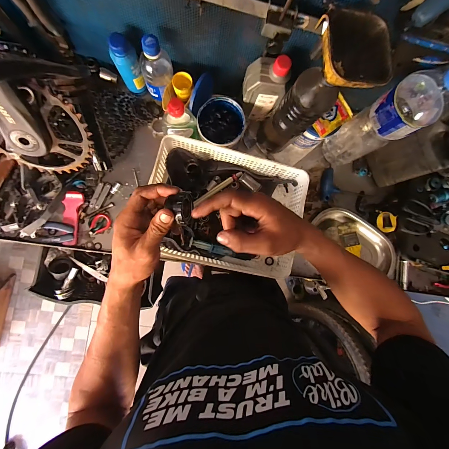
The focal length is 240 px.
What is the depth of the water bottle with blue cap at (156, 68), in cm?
49.4
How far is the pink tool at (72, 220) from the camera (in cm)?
53.7
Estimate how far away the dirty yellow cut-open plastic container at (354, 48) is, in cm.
32.0
